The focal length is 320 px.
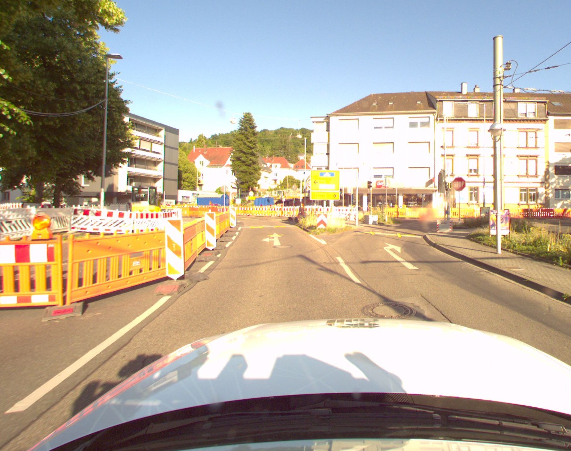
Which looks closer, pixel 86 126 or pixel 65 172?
pixel 86 126

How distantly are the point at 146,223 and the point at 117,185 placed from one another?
1434 inches

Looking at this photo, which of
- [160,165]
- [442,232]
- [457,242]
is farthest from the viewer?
[160,165]

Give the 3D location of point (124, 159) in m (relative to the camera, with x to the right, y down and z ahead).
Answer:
(-9.80, -4.23, 22.45)

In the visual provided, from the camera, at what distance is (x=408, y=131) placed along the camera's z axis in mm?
35377

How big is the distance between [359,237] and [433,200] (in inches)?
980

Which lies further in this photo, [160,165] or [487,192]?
[160,165]

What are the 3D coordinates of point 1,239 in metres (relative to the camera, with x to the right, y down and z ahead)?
(-8.20, 0.32, 11.54)

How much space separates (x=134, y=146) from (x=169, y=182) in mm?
38077

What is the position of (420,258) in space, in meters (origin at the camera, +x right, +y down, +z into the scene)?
(3.88, 0.96, 8.79)

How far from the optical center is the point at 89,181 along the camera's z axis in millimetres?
22906

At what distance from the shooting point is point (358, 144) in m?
37.5

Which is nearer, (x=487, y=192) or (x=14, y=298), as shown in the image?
(x=14, y=298)

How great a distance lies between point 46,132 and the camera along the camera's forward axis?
1640cm

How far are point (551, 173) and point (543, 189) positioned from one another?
6.90 feet

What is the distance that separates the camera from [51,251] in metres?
5.46

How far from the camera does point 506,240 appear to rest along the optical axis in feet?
32.9

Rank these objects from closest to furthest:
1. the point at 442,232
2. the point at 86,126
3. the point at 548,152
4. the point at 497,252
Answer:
the point at 497,252 < the point at 442,232 < the point at 86,126 < the point at 548,152

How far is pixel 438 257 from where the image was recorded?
8831 millimetres

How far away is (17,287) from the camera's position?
749 cm

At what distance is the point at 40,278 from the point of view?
322 inches

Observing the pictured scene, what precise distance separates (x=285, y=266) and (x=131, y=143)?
19.6 metres

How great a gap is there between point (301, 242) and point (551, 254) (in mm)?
8335
